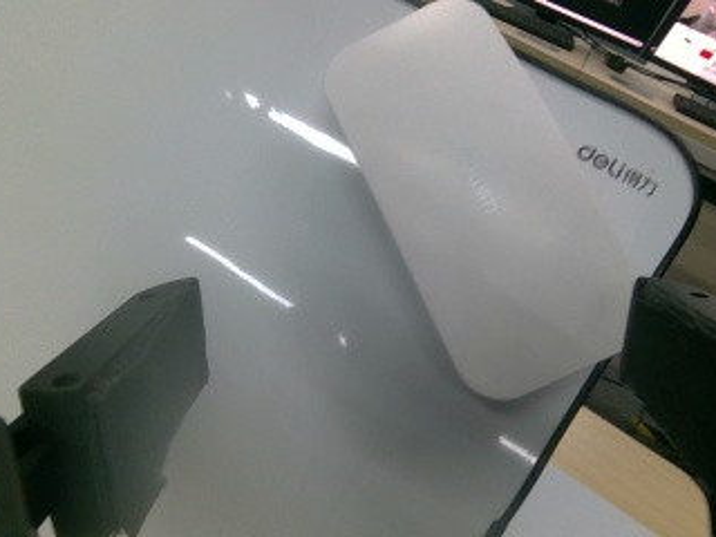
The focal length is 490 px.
- Estimate the real-world distance between point column 34, row 287 and the flat white eraser at pixel column 479, row 202.
A. 182 millimeters
B. 109 millimeters
- A
- Estimate the real-world distance between point column 220, row 146 and the whiteboard at pixel column 175, row 202.
A. 29 millimeters
B. 55 millimeters
- A
- Estimate the real-world distance between point column 12, row 307 and point column 672, row 86.
A. 2538 millimeters
B. 637 millimeters
C. 1010 millimeters
D. 1601 millimeters
- D
- Estimate the real-world distance between point column 27, row 186 and point column 128, row 115.
A. 452 millimeters
B. 54 millimeters
C. 223 millimeters
D. 110 millimeters
- B
- How far away from the viewer does the whiteboard at pixel column 175, row 202 sit?
A. 197 millimeters
B. 401 millimeters
C. 815 millimeters
- A
- Estimate the distance from the camera to the flat white eraser at pixel column 479, row 202.
A. 158 millimeters
B. 288 millimeters
- A
- How far is point column 27, row 186 from where the picture was taken?
A. 141 millimeters
B. 94 millimeters
C. 212 millimeters
- C
- distance camera point column 321, row 280
A. 182 millimeters
B. 390 millimeters
C. 835 millimeters
- A
